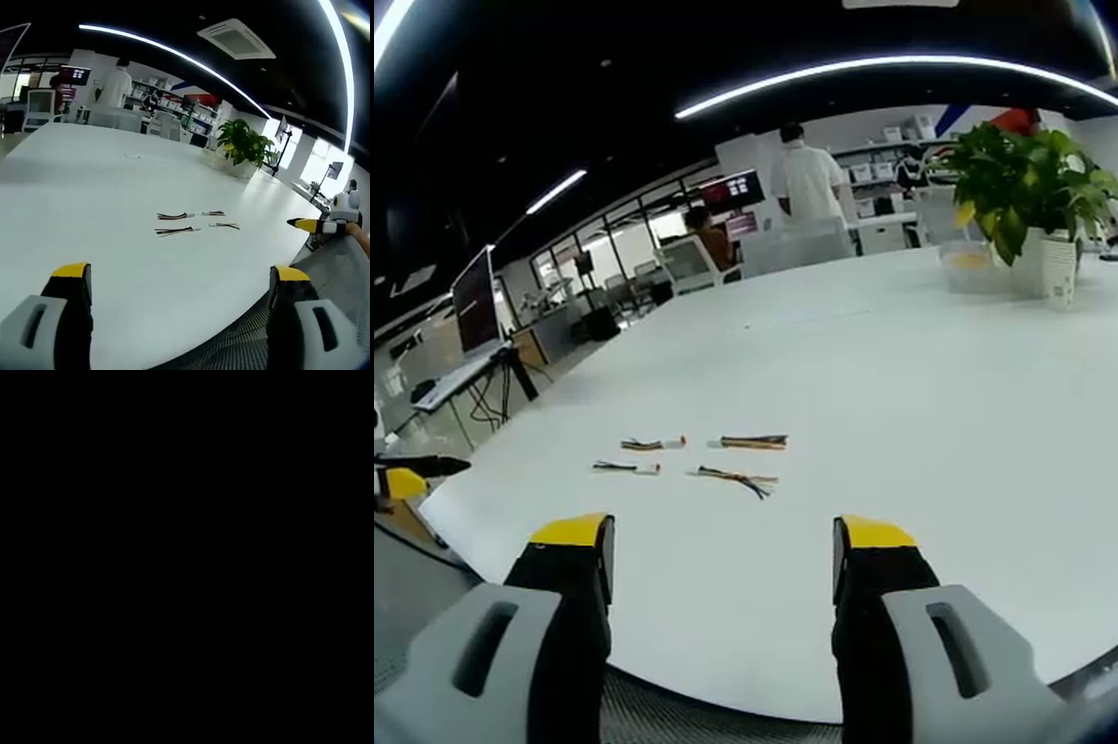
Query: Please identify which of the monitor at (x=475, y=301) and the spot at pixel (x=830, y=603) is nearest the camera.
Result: spot at pixel (x=830, y=603)
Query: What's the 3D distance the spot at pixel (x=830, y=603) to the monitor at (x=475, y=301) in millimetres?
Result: 946
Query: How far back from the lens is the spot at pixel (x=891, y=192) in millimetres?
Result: 4697
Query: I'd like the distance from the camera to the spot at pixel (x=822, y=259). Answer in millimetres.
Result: 1313
